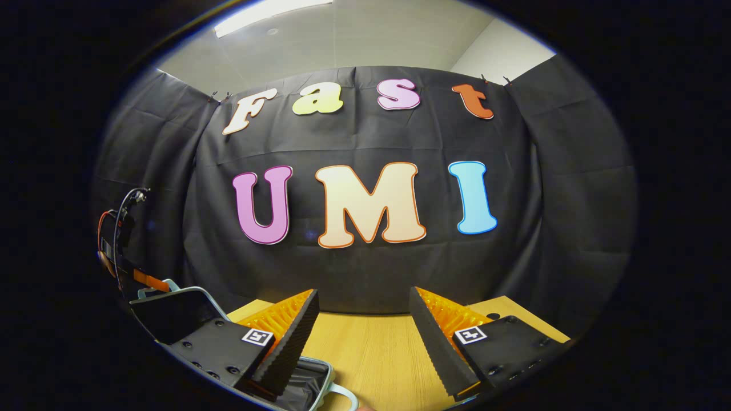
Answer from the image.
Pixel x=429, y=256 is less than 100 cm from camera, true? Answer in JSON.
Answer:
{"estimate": true}
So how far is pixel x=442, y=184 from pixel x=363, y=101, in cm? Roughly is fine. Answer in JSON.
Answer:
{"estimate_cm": 52}
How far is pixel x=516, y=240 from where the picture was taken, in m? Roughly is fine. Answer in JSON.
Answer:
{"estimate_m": 0.58}
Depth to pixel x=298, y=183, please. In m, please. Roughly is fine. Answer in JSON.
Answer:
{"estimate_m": 0.61}
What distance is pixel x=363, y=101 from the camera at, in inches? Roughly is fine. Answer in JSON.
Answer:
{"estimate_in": 26}
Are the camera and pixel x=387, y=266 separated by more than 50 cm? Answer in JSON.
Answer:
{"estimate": true}
